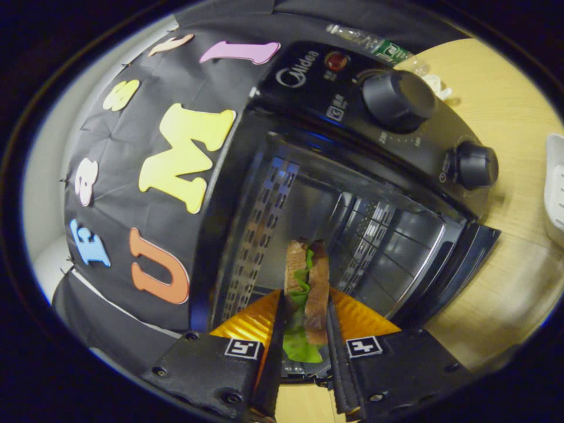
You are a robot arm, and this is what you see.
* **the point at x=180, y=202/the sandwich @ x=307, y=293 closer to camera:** sandwich @ x=307, y=293
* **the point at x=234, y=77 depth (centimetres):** 44.3
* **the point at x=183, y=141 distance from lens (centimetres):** 49.7
